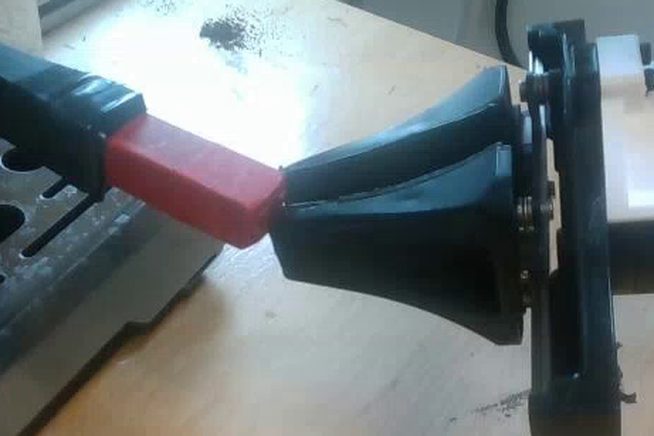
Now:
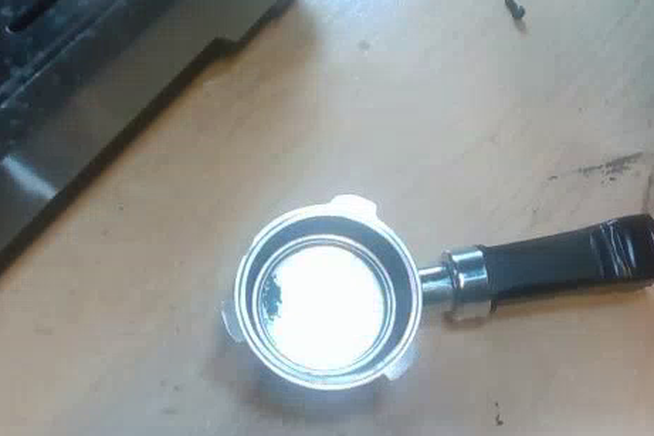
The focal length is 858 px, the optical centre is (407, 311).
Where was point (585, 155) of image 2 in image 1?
[480, 395]
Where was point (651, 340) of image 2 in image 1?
out of view
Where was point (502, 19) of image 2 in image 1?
hidden
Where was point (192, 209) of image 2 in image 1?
out of view
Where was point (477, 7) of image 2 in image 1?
hidden
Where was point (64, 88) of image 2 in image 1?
out of view
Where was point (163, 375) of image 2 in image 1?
out of view
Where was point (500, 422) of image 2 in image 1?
out of view
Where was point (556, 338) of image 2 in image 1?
out of view
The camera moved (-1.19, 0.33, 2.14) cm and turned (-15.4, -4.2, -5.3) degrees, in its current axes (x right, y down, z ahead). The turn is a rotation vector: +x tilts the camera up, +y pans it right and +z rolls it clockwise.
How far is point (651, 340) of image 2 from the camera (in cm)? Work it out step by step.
Match in image 1: out of view, so can't triangulate
Depth by eye ≈ 33.1 cm
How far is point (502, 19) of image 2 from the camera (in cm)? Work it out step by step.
Match in image 1: hidden, so can't triangulate
Depth by eye ≈ 40.3 cm
